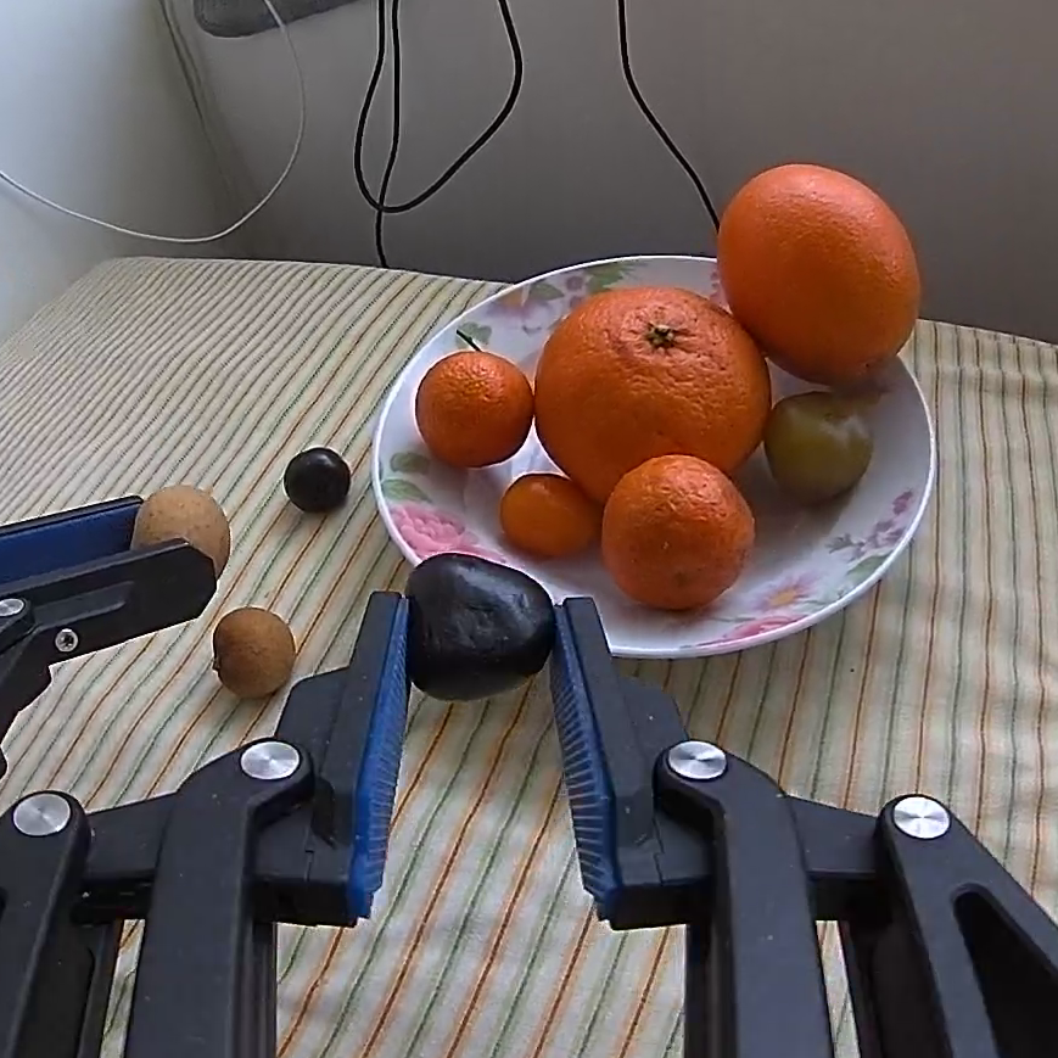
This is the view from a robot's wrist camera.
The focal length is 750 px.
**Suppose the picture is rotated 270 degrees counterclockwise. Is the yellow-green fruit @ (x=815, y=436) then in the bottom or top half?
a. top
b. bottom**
b.

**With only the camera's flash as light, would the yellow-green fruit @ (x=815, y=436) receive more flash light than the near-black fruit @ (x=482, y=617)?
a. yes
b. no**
b.

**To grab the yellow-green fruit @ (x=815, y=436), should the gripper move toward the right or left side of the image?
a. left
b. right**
b.

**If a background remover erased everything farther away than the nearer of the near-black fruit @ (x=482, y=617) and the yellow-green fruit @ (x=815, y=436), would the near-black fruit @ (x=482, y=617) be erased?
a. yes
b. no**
b.

